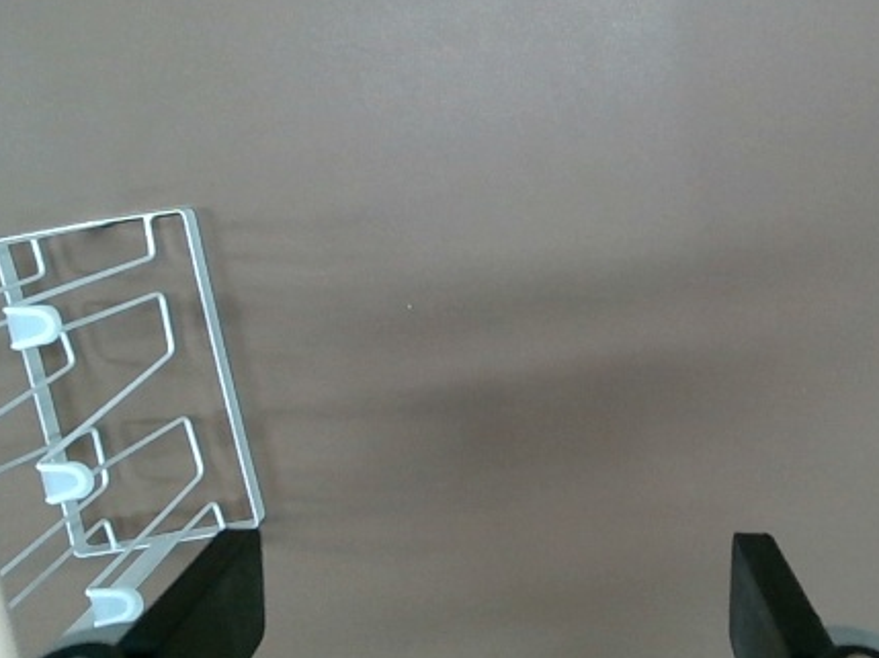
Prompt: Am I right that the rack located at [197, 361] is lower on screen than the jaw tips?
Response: No.

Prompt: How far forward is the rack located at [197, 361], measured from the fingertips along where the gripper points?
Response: Roughly 370 millimeters.

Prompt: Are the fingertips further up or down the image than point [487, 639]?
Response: Up.

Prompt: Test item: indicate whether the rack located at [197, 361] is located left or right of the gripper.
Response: Left.

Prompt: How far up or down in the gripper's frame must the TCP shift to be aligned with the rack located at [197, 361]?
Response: 50 millimeters down.

